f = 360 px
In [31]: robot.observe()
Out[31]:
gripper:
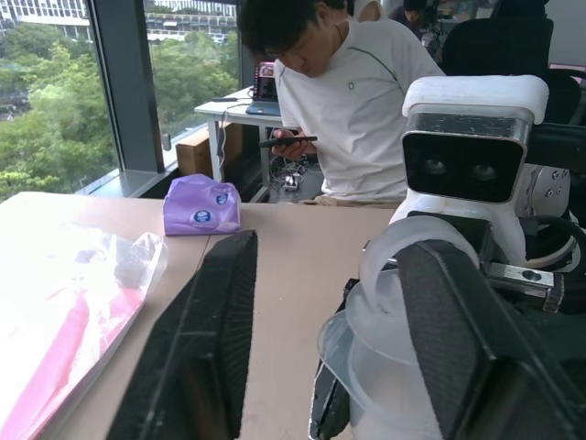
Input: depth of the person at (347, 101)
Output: 90.0 centimeters
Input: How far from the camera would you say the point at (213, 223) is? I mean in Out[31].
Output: 56.4 centimeters
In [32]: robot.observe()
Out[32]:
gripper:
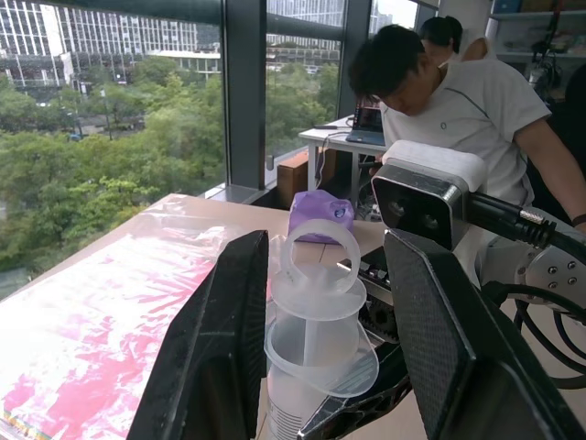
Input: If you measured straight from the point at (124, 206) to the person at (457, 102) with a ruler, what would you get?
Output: 97.9 centimeters
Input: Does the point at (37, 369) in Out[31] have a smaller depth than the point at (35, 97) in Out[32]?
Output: Yes
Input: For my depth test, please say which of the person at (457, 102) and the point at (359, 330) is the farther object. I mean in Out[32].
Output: The person at (457, 102)
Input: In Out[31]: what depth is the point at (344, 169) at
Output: 96.1 centimeters
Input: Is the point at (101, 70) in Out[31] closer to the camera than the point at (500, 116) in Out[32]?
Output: No
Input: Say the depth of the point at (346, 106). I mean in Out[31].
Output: 90.3 centimeters
